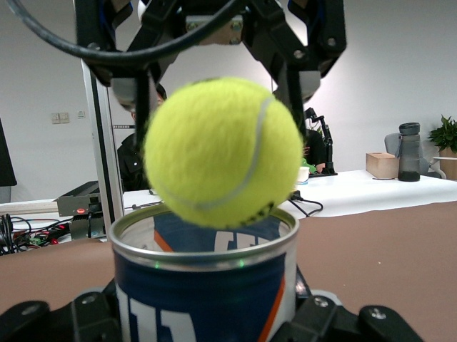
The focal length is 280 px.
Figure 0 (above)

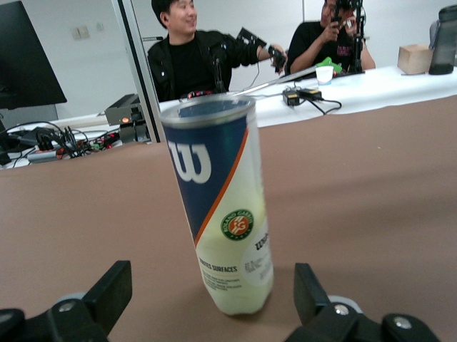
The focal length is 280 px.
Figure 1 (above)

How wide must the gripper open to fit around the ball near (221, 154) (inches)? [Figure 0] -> about 2 inches
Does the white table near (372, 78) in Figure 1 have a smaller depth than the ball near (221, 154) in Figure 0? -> nope
